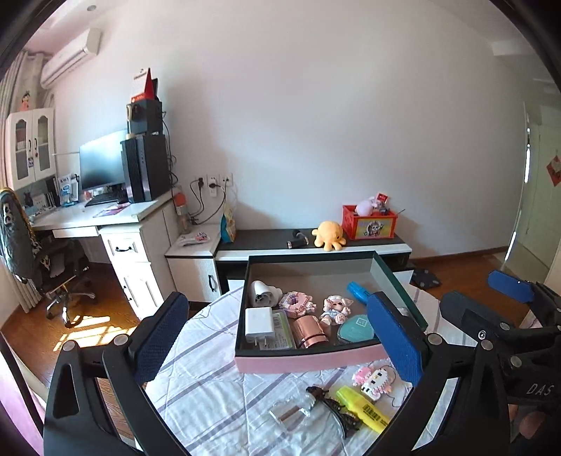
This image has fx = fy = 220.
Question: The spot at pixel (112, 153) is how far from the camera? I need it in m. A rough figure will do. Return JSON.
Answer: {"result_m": 1.1}

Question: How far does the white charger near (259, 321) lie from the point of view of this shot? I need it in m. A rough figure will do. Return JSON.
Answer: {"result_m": 0.3}

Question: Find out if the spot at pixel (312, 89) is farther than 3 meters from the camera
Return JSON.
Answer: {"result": false}

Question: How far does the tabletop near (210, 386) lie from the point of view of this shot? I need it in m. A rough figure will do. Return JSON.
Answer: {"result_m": 0.2}

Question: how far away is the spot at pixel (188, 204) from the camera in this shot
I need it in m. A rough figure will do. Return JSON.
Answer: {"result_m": 1.4}

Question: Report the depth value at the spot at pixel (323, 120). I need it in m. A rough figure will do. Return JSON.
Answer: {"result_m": 1.2}

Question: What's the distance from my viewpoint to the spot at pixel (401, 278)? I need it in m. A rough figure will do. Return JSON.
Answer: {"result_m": 1.2}

